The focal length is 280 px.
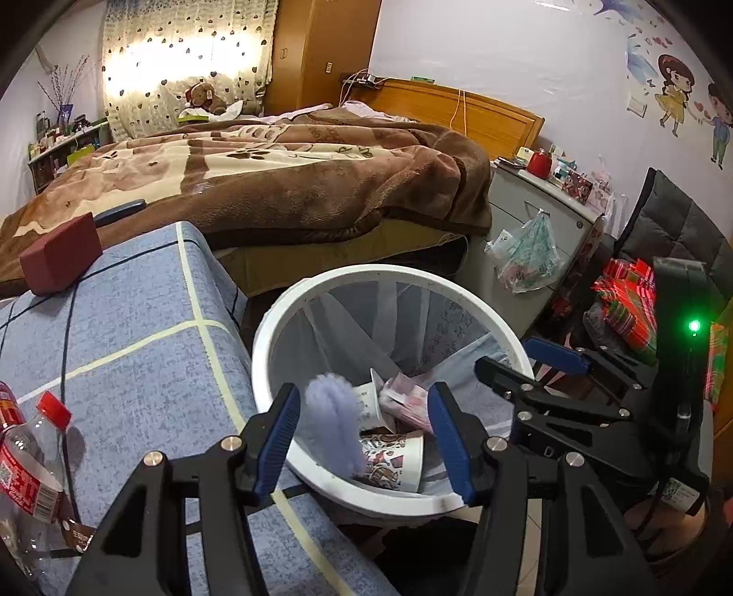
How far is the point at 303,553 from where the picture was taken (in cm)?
11.2

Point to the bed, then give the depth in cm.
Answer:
(275, 184), 53.9 cm

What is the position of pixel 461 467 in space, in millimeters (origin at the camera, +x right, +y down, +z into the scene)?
(29, 44, 70)

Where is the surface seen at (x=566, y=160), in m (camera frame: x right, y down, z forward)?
(0.884, -0.680, 0.847)

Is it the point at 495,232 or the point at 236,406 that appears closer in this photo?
the point at 236,406

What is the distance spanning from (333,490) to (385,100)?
1976 millimetres

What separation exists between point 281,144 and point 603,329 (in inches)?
42.98

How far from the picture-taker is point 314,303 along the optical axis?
26.8 centimetres

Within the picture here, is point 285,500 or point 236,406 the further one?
point 236,406

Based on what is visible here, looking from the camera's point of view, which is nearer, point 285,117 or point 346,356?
point 346,356

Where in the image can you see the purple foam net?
[332, 429]

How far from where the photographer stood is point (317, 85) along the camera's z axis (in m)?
1.452

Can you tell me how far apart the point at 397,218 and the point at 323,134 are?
1.642 ft

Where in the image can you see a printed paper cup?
[394,461]

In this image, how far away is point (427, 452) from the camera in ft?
0.955

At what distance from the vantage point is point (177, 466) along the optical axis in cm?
6.1

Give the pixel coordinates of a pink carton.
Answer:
(406,404)

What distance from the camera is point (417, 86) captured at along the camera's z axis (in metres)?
1.226

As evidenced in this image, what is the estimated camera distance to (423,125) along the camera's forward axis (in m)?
0.939

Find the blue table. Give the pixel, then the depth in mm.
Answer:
(138, 358), 174 mm

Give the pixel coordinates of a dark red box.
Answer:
[62,262]

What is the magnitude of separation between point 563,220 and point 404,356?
0.733 meters

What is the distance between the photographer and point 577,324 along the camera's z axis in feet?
1.636
